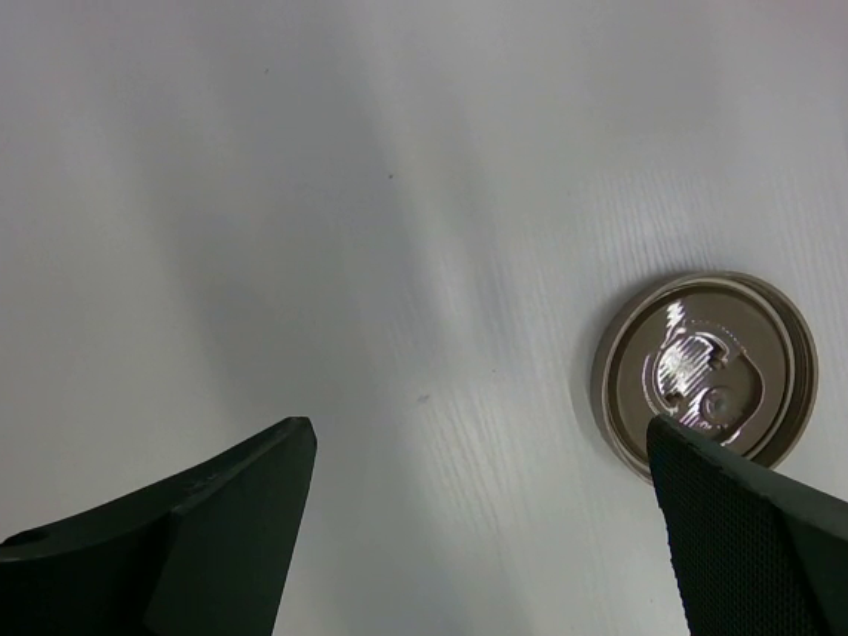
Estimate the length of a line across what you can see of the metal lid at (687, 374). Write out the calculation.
True size ≈ 11.7 cm
Opposite edges: (594, 383), (813, 362)
Size in the image = √((813 − 594)² + (383 − 362)²) = 220 px
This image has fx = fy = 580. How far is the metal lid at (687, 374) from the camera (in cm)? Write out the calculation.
Depth = focal length × true size ÷ size in the image = 580 × 11.7 ÷ 220 = 30.8 cm
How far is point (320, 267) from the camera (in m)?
0.27
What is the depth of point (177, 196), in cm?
25.7
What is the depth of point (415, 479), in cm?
29.2
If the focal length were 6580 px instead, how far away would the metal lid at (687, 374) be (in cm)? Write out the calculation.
Depth = focal length × true size ÷ size in the image = 6580 × 11.7 ÷ 220 = 349.9 cm
